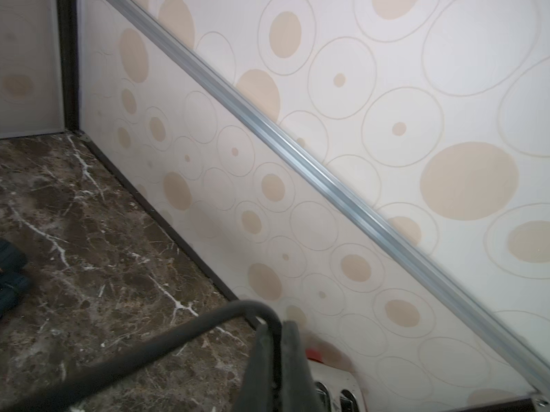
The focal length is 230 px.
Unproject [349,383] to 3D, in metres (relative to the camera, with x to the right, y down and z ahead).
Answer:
(0.141, 0.313, 0.435)

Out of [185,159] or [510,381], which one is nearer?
[510,381]

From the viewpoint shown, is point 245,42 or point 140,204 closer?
point 245,42

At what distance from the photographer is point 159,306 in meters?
0.534

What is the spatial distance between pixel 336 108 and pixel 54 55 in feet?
2.550

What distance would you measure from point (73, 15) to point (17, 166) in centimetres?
38.0

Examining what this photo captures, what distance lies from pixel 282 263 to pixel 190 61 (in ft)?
1.427

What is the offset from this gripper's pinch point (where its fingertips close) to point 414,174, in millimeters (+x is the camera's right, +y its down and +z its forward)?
(208, -94, 249)

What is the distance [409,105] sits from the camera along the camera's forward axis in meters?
0.318

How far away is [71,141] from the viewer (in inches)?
27.29

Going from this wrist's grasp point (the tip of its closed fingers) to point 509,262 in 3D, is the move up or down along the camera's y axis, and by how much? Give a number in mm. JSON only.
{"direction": "down", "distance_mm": 24}

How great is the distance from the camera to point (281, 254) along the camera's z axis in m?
0.539

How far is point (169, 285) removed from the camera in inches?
22.58

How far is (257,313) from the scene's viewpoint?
8.5cm

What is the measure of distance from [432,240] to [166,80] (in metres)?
0.610

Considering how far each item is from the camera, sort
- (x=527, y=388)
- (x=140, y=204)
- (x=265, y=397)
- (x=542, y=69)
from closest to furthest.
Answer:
(x=265, y=397), (x=542, y=69), (x=527, y=388), (x=140, y=204)

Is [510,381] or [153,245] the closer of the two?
[510,381]

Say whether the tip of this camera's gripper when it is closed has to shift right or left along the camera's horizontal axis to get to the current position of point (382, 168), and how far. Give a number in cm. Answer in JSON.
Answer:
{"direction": "right", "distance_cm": 16.9}

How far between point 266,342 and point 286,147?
0.348 metres

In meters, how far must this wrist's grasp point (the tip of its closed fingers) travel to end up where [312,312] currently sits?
0.498

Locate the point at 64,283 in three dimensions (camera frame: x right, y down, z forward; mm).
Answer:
(-430, 148, 475)

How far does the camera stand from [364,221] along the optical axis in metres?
0.378

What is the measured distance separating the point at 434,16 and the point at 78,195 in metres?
0.800

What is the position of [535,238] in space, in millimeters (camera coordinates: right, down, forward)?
(344, 40, 301)

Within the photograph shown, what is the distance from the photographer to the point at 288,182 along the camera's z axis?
0.462 m

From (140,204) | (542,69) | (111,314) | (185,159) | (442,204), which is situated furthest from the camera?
(140,204)

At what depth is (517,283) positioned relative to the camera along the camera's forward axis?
0.327 meters
